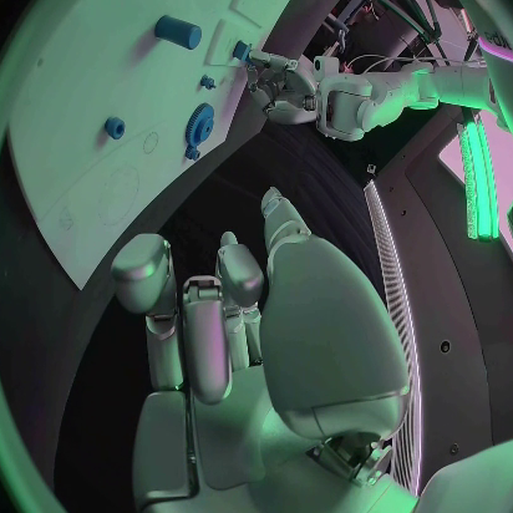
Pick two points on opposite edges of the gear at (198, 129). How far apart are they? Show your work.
Physical size ~ 6.0 cm
Edges: (190, 146), (210, 106)
Size in pixels = sqrt((210 - 190)**2 + (146 - 106)**2) = 45 px
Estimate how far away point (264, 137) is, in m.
1.258
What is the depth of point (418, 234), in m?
1.447
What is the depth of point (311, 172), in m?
1.562
